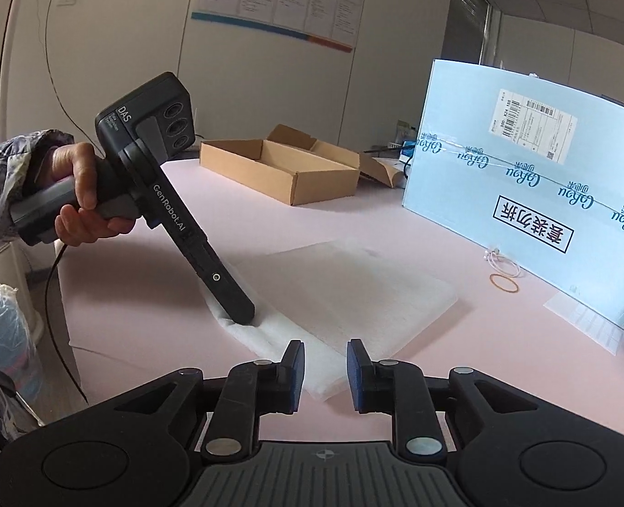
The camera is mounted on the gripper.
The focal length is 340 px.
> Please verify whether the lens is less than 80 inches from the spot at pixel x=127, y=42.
yes
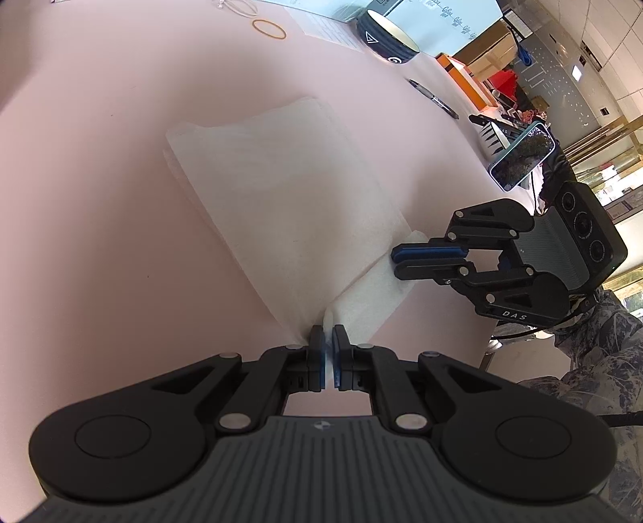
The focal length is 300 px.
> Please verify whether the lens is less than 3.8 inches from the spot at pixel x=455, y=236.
no
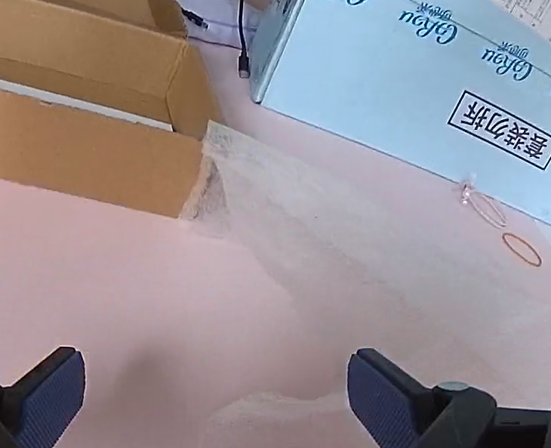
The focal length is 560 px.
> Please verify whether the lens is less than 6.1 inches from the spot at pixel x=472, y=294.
no
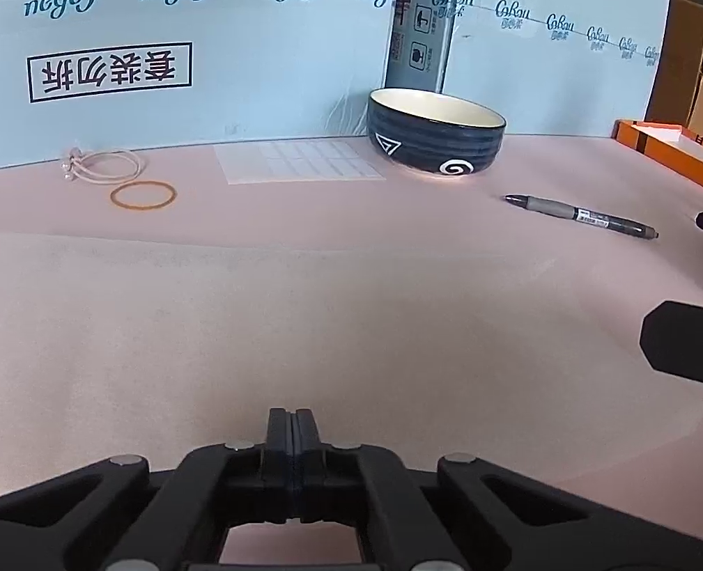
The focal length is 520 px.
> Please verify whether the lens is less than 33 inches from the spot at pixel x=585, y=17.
yes
